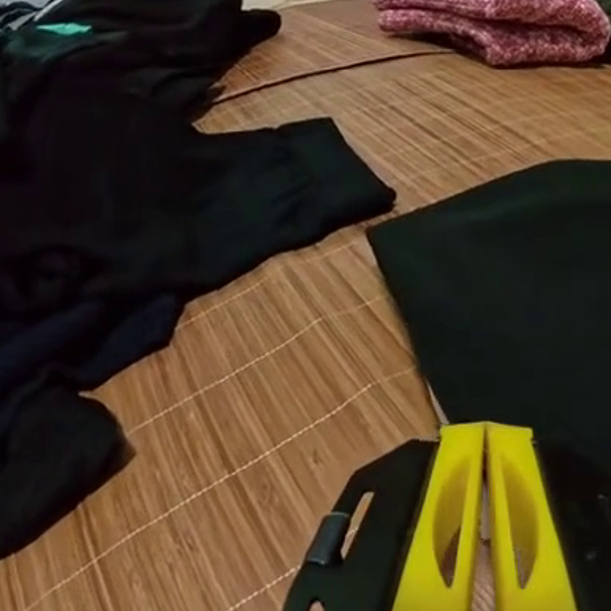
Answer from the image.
(1) At what distance from the camera does pixel (206, 576) appear, in centimeters? Number only.
Solution: 21.9
(2) How long would a straight line from pixel (94, 480) to pixel (206, 576) be, in centimeters? Number only.
Solution: 10.7
(3) what is distance of pixel (261, 345) to the camera
Report lengths in centimeters. Number only.
Solution: 32.7
(4) What depth would a depth sensor at the camera report for pixel (140, 318), in centimeters? Number only.
Solution: 35.7
(5) Tell me if pixel (406, 222) is beyond 13 centimeters from the camera. True or false?
Solution: True
(6) Ranking pixel (94, 480) and pixel (301, 531) by distance from the camera, which comes out farther?
Solution: pixel (94, 480)
(7) How far is pixel (293, 279) from me, looking through this camera, in centimeters? Number only.
Solution: 36.6
(8) What distance is there between pixel (261, 345) and pixel (301, 531), in centimeters? Number only.
Solution: 13.9
